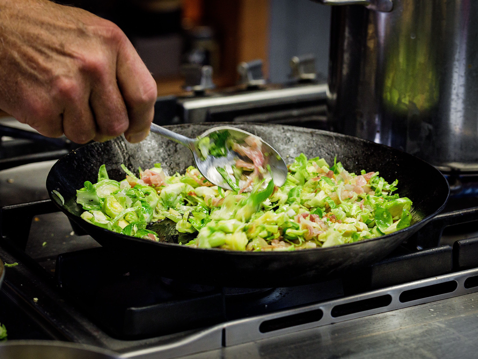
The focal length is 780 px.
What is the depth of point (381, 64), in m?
0.680
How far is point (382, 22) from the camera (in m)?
0.669
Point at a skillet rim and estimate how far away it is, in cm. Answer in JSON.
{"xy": [226, 251], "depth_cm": 47.4}
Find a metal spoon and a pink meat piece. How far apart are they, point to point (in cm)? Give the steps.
Metal spoon: at (228, 159), depth ≈ 64.4 cm
Pink meat piece: at (250, 154), depth ≈ 63.9 cm
Difference across the image ≈ 1.9 cm
Depth difference = 64.4 - 63.9 = 0.5 cm
Straight-line distance = sqrt(difference across the image^2 + depth difference^2) = sqrt(1.9^2 + 0.5^2) = 2.0 cm
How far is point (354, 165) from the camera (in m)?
0.681
